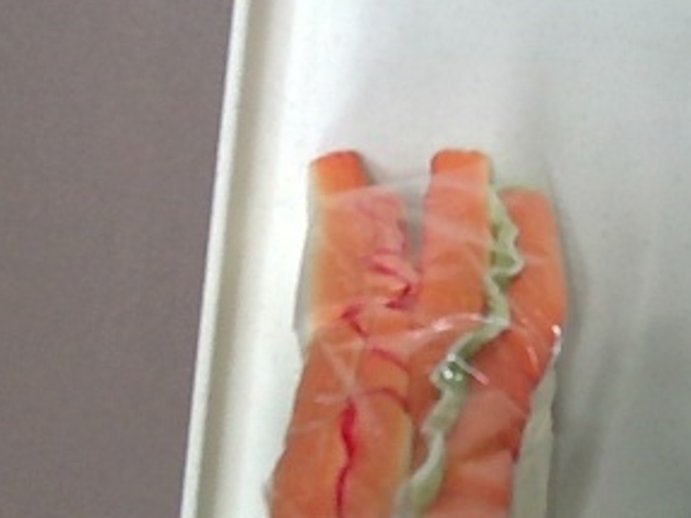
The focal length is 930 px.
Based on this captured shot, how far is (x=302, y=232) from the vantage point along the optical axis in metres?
0.212

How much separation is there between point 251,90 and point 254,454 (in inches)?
3.30

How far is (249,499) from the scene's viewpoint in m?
0.227

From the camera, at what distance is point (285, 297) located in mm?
216

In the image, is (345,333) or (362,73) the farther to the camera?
(362,73)

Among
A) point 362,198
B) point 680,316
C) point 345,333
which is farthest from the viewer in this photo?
point 680,316

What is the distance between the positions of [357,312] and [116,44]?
99 mm

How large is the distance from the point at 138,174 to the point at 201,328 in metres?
0.038

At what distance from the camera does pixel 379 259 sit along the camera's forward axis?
0.165 m

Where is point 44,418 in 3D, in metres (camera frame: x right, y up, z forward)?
(-0.071, -0.037, 0.238)

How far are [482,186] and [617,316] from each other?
0.047 meters

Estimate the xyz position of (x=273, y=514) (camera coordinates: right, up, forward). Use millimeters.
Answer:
(-9, -33, 128)

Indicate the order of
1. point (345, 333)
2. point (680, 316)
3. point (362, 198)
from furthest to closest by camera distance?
1. point (680, 316)
2. point (362, 198)
3. point (345, 333)

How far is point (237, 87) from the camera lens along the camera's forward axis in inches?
7.85

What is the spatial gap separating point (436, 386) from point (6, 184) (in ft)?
0.430

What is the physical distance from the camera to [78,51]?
21.8cm

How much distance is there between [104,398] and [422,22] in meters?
0.116

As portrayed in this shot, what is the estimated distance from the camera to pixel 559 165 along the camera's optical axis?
0.652 feet

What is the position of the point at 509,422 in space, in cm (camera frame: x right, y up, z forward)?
(2.5, -2.4, 14.0)

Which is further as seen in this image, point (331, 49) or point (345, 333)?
point (331, 49)

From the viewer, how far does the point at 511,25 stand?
195 millimetres

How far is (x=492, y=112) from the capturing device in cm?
19.9

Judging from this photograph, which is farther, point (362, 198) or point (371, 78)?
point (371, 78)
